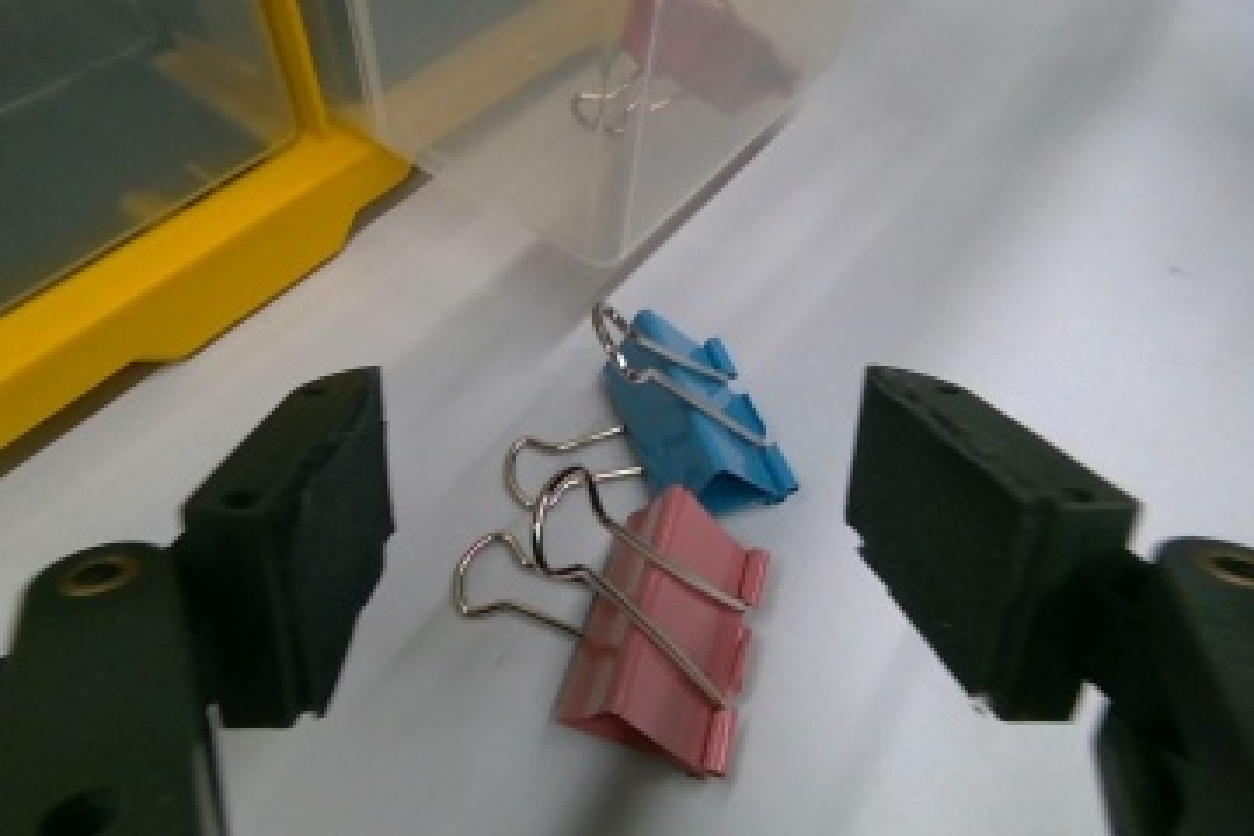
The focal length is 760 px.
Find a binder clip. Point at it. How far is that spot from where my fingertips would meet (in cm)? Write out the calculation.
Where the fingertips would meet: pixel (642, 431), depth ~ 11.2 cm
Binder clip: pixel (653, 680), depth ~ 12.1 cm
Forward = object depth - fingertip depth = 12.1 - 11.2 = 0.9 cm
Right of the fingertips ~ 0.3 cm
Down from the fingertips ~ 4.0 cm
Total distance = sqrt(forward**2 + right**2 + down**2) = sqrt(0.9**2 + 0.3**2 + 4.0**2) = 4.1 cm
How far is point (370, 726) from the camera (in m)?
0.13
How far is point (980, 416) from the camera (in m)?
0.09
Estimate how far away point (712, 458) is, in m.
0.14
